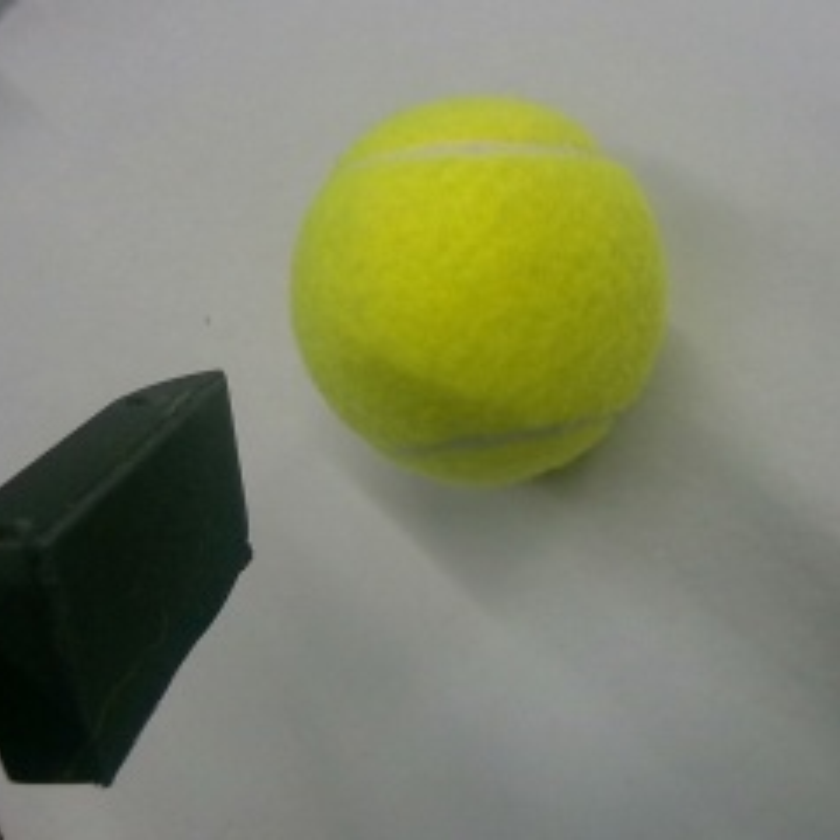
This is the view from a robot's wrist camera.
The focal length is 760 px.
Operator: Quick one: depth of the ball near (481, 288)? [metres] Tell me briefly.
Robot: The ball near (481, 288) is at a depth of 0.10 m.
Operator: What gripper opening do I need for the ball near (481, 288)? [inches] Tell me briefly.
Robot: The true width of the ball near (481, 288) is 2 in.
